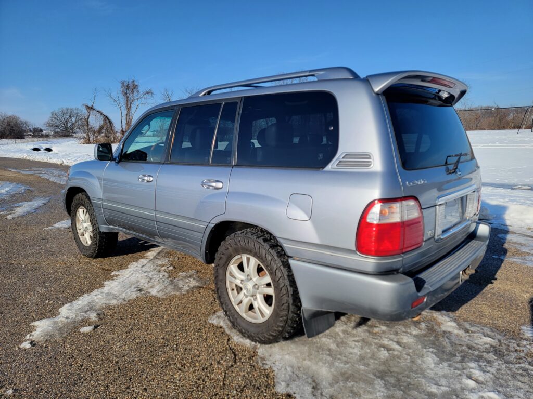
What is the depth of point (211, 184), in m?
2.671
